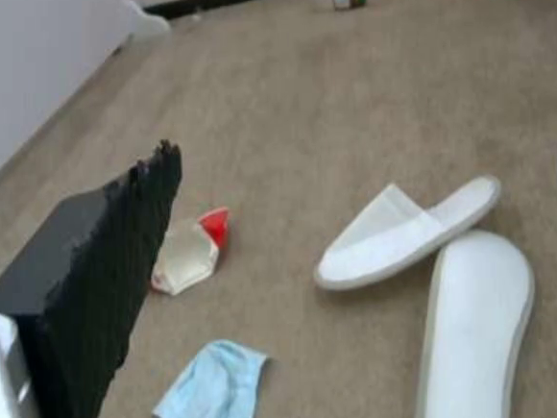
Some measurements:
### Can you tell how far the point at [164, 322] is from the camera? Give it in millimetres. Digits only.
683

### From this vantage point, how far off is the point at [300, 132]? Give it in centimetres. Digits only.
93.8

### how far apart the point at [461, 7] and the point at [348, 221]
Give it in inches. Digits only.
27.6

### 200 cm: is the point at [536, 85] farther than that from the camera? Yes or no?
No.

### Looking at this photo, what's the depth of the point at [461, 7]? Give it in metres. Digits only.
1.152

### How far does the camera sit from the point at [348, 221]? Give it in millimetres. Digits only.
717

